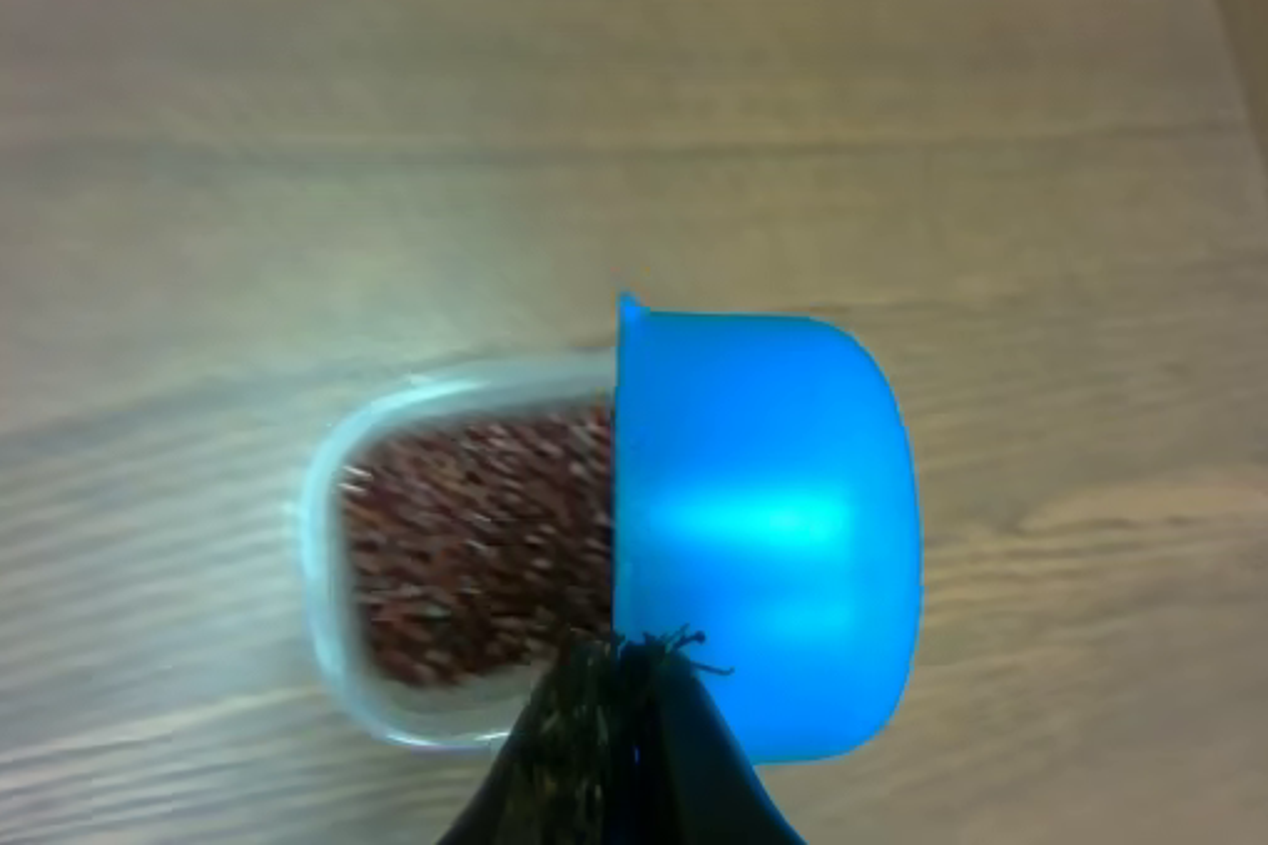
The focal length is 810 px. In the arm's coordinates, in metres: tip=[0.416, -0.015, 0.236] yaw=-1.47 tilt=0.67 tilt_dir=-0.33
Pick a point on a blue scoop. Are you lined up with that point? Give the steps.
Blue scoop: at (768, 519)
Going straight down, the gripper lands at: (465, 584)
Gap right in the image ≈ 0.019 m
Gap up in the image ≈ 0.019 m
Image right, in the arm's axes = (cos(yaw), sin(yaw)) = (cos(-1.47), sin(-1.47)) = (0.101, -0.995)
Image up, in the arm's axes = (-sin(yaw), cos(yaw)) = (0.995, 0.101)
Move = gap right · image right + gap up · image up = 0.019 · (0.101, -0.995) + 0.019 · (0.995, 0.101) = (0.021, -0.017) m
Target = tip + move = (0.416, -0.015) + (0.021, -0.017) = (0.437, -0.032) m
Distance to move = √(0.021² + (-0.017)²) = 0.027 m
Lined up (within 0.02 m)? 0.027 ≥ 0.02, so no
